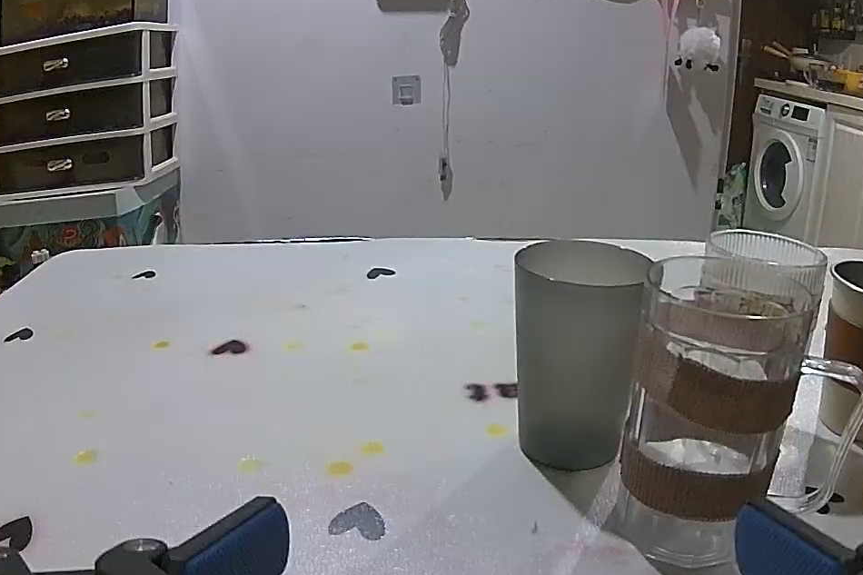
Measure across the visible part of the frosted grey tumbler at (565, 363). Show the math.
Real size ≈ 12.4 cm
Edges: (549, 466), (586, 242)
Size in the image = √((586 − 549)² + (466 − 242)²) = 227 px
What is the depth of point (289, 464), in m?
0.36
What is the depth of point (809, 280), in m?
0.34
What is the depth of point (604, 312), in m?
0.32
